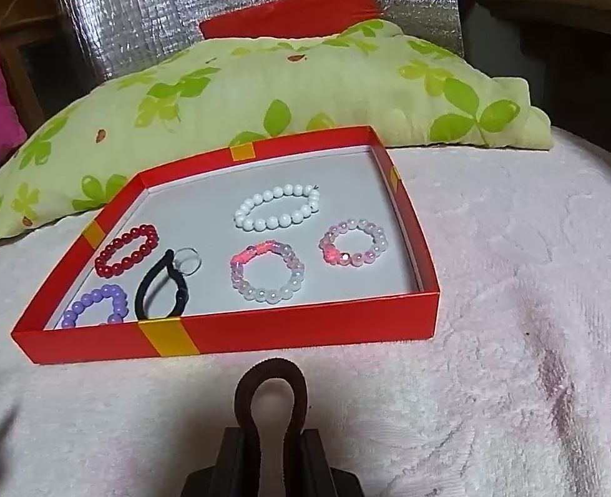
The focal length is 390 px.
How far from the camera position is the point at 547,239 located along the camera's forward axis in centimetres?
24.9

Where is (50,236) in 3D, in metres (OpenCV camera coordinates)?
(-0.320, -0.032, 0.414)

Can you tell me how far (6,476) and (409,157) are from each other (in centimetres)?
43.5

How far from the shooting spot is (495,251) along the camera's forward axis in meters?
0.24

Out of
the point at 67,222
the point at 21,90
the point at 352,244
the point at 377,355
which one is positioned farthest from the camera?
the point at 21,90

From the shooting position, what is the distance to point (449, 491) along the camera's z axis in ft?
0.39

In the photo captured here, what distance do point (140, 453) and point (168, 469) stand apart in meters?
0.02

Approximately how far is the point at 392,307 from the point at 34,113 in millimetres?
1039

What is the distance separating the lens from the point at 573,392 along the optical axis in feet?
0.47

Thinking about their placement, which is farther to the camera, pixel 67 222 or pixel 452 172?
pixel 67 222

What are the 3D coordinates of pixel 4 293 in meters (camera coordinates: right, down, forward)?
(-0.326, 0.029, 0.323)

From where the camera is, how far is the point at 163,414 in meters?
0.17

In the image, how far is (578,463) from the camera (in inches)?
4.49

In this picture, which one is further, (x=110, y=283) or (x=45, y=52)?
(x=45, y=52)

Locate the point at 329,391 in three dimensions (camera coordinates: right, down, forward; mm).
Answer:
(12, 65, 168)

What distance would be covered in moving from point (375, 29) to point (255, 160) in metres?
0.42

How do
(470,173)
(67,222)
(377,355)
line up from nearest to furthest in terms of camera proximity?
(377,355), (470,173), (67,222)

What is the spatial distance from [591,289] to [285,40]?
0.63m

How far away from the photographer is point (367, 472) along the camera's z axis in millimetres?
131

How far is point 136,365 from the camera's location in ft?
0.65

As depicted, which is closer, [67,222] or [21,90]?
[67,222]

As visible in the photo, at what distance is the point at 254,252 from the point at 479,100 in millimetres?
308

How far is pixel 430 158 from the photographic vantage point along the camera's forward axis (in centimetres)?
38.0
